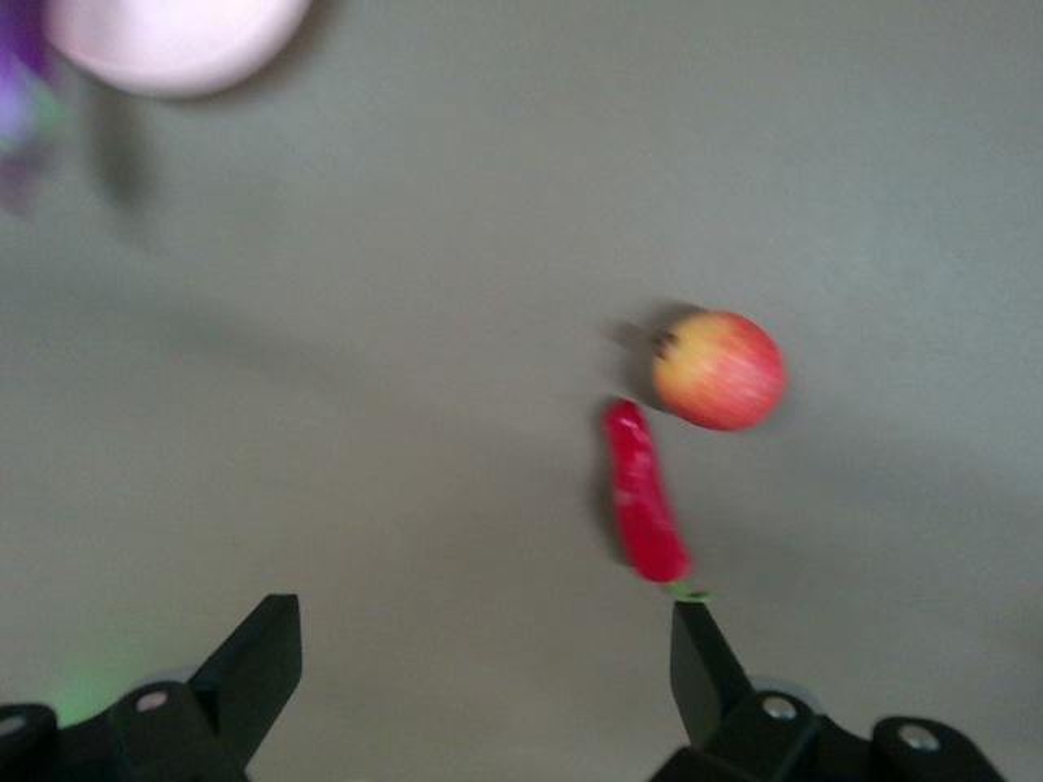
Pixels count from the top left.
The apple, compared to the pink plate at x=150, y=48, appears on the right side in the image.
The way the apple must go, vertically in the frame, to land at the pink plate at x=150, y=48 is up.
